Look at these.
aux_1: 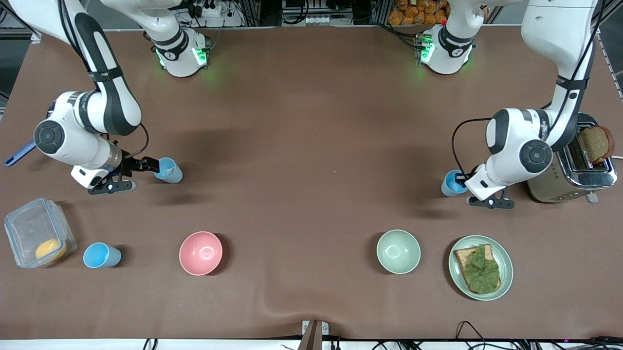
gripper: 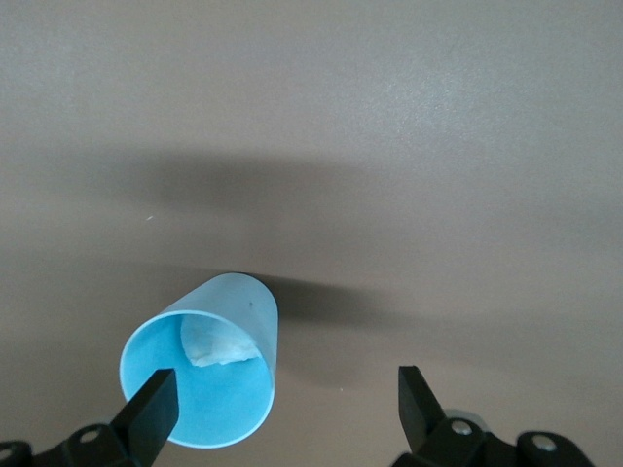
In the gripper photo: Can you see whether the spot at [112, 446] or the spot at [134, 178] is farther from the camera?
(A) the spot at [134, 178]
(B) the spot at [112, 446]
(A) the spot at [134, 178]
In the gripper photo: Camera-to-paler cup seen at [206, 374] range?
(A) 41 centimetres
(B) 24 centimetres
(B) 24 centimetres
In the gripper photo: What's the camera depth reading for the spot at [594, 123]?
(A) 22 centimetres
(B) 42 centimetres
(A) 22 centimetres
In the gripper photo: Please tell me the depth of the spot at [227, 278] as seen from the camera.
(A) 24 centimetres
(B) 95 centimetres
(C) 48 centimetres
(A) 24 centimetres
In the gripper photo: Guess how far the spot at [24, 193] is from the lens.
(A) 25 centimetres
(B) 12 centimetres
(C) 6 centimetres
(A) 25 centimetres
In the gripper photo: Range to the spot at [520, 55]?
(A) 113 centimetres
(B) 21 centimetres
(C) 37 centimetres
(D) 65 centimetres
(B) 21 centimetres
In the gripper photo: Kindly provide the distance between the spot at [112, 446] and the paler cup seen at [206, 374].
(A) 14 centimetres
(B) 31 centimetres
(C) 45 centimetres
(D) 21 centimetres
(A) 14 centimetres
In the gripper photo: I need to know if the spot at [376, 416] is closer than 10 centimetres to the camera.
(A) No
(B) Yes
(A) No
